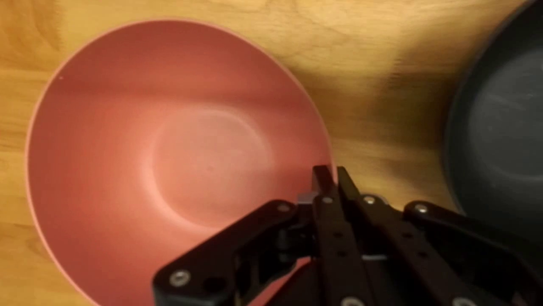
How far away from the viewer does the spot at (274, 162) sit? about 220mm
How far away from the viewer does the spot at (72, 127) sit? about 182mm
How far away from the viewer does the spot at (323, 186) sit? about 143mm
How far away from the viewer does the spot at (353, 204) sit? about 129mm
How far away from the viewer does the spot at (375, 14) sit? about 229mm
